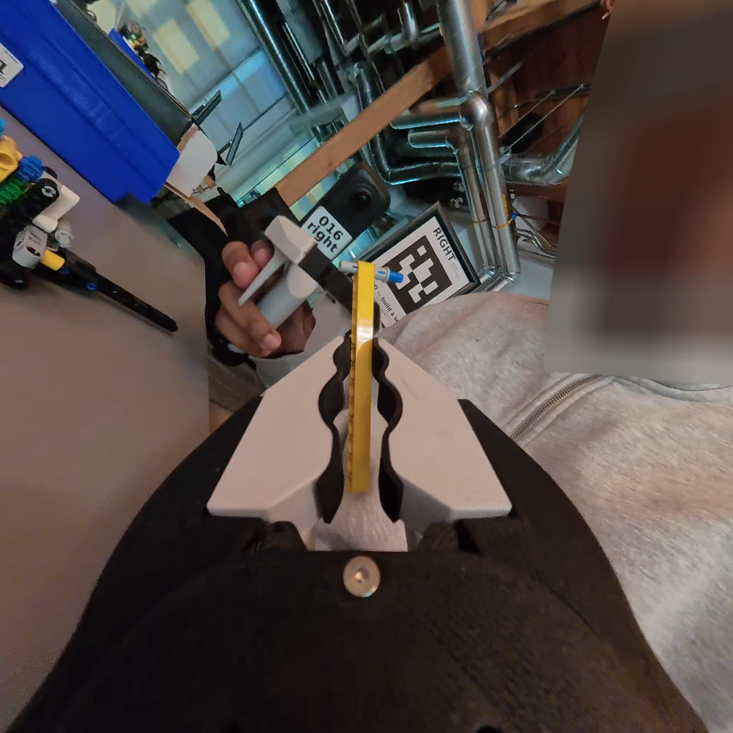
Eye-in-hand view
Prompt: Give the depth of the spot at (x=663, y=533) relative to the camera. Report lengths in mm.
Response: The camera is 172 millimeters from the spot at (x=663, y=533).

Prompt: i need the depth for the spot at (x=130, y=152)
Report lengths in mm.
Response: Close to 347 millimeters.

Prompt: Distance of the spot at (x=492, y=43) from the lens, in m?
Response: That's 2.37 meters.

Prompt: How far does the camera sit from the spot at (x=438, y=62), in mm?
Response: That's 2510 millimeters.

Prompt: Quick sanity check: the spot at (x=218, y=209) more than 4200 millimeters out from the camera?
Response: No

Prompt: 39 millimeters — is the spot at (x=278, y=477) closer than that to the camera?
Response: No

